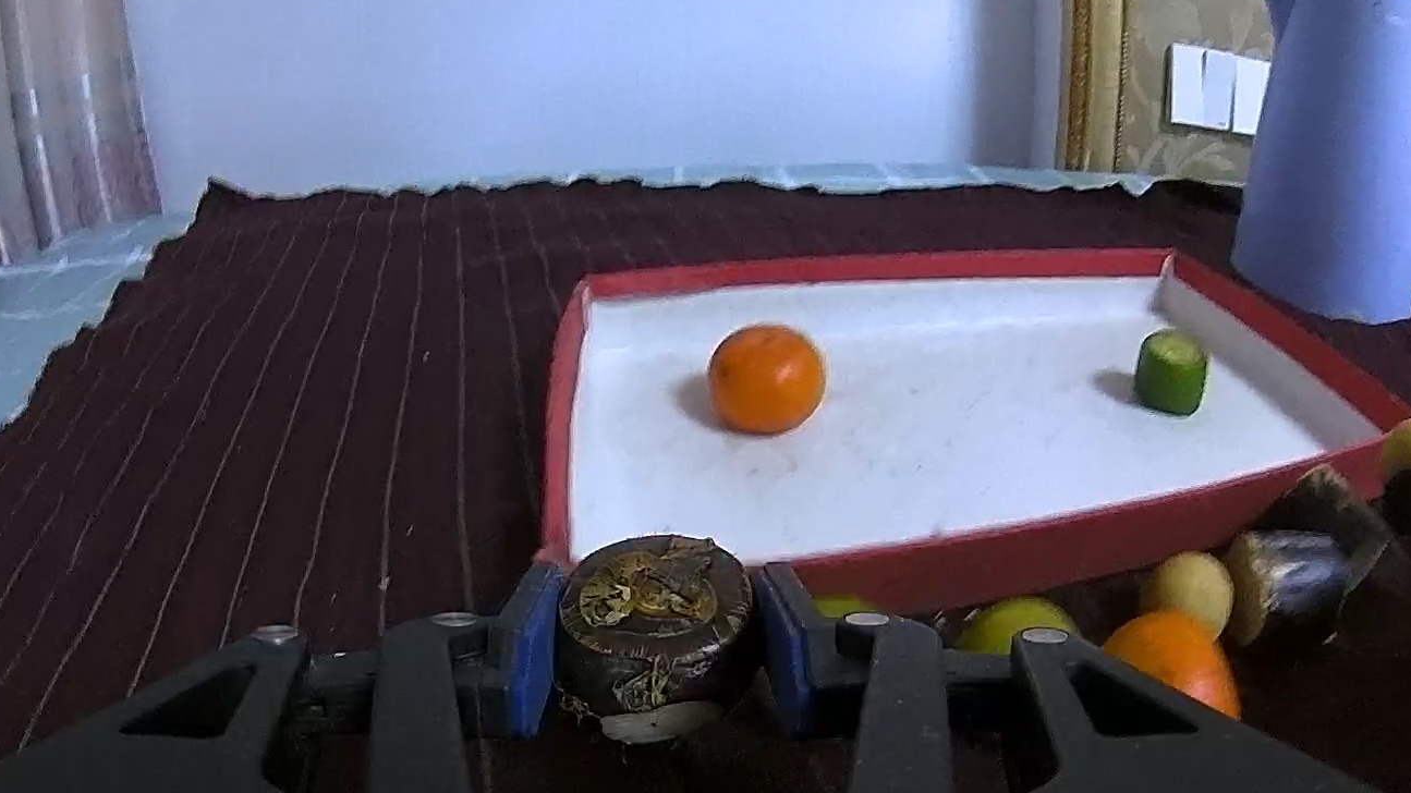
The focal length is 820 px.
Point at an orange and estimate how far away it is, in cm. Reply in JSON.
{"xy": [767, 370], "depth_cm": 28.7}
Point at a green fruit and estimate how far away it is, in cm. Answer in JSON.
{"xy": [992, 631], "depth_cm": 16.6}
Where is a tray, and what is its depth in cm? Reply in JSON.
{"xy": [980, 453], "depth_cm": 28.0}
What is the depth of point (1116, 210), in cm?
56.3
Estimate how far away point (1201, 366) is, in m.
0.28
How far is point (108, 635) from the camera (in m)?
0.20
